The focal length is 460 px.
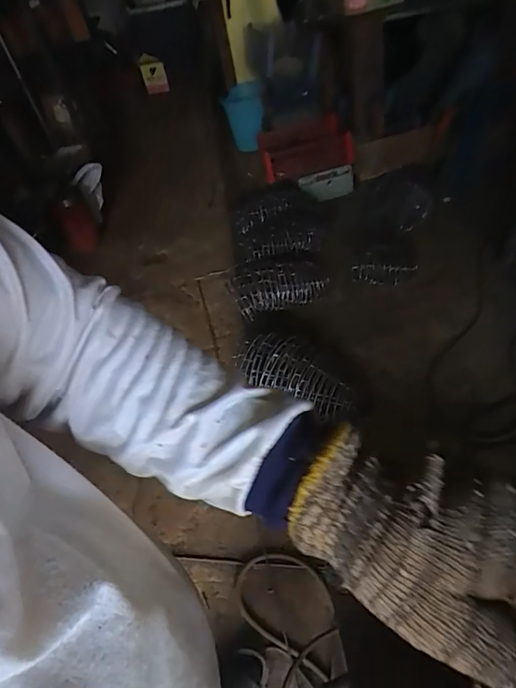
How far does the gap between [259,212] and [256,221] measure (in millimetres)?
50

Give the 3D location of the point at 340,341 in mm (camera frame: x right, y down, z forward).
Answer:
(329, -10, 1833)

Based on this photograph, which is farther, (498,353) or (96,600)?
(498,353)

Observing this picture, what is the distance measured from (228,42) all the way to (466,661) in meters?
2.412

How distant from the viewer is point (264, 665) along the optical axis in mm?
1032

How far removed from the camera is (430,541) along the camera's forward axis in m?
0.221

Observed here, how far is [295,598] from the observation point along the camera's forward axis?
115.5 centimetres

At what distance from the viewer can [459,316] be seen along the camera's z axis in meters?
1.793

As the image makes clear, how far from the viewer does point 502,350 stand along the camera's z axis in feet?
5.669

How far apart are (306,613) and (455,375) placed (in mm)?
993

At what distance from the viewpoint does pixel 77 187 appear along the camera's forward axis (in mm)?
2502

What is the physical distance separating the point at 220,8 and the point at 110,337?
80.10 inches

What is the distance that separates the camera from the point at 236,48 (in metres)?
2.168

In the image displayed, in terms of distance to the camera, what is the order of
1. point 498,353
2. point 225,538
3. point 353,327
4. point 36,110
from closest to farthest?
point 225,538 < point 498,353 < point 353,327 < point 36,110

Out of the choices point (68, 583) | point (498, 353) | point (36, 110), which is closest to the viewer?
point (68, 583)

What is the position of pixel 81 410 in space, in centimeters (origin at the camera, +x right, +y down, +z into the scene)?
(-10.9, 4.1, 28.5)

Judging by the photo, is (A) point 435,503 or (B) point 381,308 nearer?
(A) point 435,503

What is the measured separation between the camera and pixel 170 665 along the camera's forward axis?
23.9cm

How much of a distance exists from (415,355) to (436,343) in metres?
0.120

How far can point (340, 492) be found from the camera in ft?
0.805

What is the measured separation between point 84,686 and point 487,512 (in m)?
0.199

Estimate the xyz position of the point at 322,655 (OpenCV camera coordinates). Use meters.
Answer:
(0.146, 0.703, 1.040)
